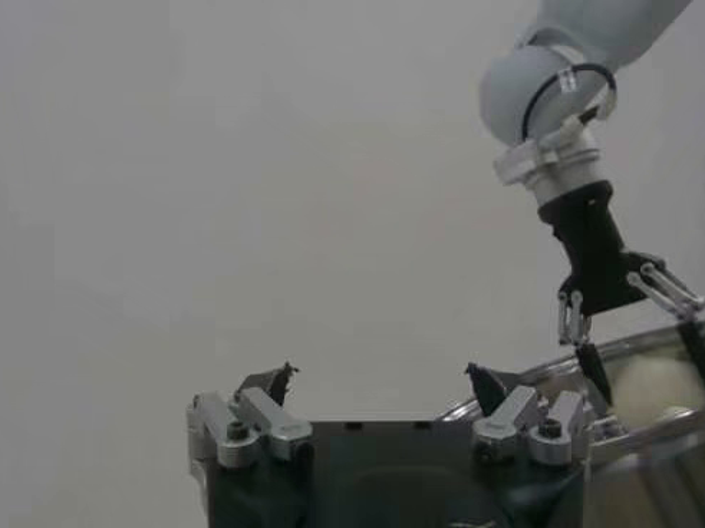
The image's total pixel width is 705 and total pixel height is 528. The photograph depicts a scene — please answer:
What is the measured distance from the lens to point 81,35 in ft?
2.29

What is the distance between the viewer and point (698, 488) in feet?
0.77

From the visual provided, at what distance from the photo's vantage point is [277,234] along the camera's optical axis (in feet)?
2.32

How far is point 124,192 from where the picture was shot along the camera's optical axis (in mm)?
674

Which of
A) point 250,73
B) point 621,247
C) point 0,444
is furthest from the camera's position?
point 250,73

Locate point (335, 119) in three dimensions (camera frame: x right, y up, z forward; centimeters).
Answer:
(-2.7, 23.1, 75.9)

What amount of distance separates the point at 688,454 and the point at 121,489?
0.64m

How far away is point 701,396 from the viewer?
0.39 metres

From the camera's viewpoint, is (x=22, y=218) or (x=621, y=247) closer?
(x=621, y=247)

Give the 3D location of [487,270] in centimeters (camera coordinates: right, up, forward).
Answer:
(21.7, -1.0, 75.9)

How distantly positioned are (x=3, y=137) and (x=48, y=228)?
0.476ft

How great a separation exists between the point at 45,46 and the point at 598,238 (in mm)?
774

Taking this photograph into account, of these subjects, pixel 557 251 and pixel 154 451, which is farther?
pixel 557 251

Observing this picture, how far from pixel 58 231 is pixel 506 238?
67.0 centimetres

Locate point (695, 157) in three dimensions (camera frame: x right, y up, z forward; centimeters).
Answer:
(67.7, 21.0, 91.7)

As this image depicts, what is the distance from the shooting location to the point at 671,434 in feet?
0.79

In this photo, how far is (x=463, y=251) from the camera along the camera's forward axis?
757 mm

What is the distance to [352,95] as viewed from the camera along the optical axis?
77.3cm

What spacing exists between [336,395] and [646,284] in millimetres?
431

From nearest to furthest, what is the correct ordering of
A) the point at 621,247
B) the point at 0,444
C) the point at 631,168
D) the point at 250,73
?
the point at 621,247
the point at 0,444
the point at 250,73
the point at 631,168

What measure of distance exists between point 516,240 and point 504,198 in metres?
0.07

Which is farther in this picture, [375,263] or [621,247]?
[375,263]

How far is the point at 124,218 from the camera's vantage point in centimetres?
66.8
